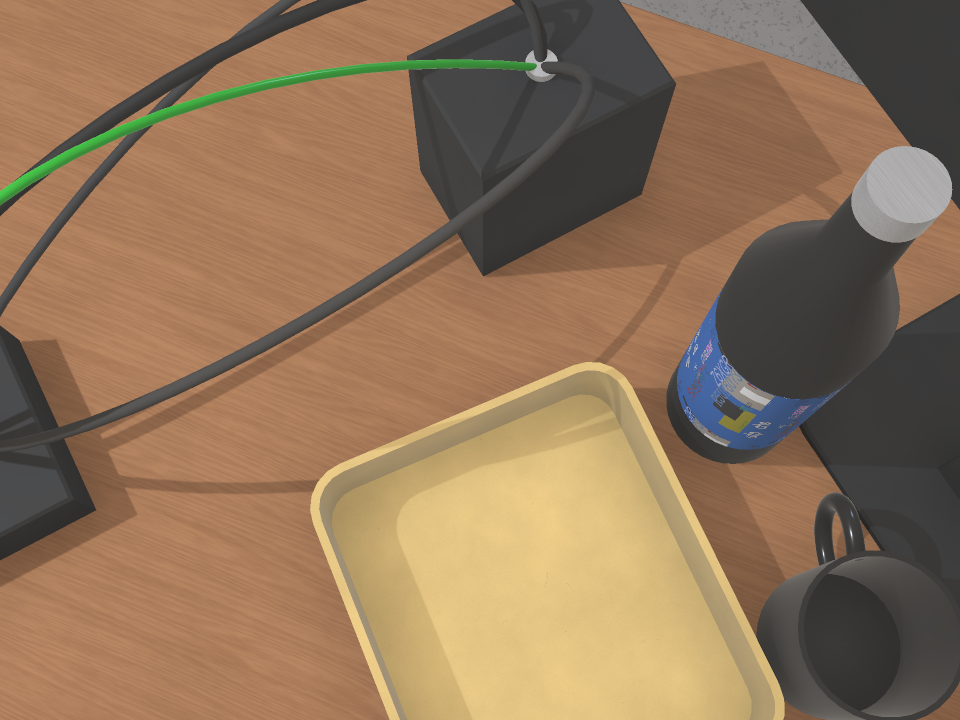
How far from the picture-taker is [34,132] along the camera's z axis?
0.733m

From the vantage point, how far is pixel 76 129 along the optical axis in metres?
0.733

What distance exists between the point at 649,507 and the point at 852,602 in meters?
0.127

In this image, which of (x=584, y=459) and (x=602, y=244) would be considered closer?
(x=584, y=459)

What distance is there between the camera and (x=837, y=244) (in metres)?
0.425

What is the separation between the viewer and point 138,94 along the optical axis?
1.670 feet

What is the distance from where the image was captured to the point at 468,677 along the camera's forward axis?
24.67 inches

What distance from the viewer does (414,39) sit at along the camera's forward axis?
75.3cm

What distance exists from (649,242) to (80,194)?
0.348m

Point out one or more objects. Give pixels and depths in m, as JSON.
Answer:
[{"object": "bottle", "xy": [803, 313], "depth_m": 0.463}]

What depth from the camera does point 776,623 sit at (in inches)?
23.42

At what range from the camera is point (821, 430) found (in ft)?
2.169

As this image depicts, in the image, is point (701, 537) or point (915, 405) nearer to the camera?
point (701, 537)

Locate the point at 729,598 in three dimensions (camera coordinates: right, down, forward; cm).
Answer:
(13.3, 12.7, 58.8)

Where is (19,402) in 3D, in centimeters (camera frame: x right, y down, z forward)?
(-26.5, 2.4, 63.5)

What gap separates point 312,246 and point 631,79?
9.33 inches

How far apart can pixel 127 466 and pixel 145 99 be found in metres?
0.249

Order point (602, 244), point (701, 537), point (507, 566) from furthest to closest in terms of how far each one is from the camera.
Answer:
1. point (602, 244)
2. point (507, 566)
3. point (701, 537)
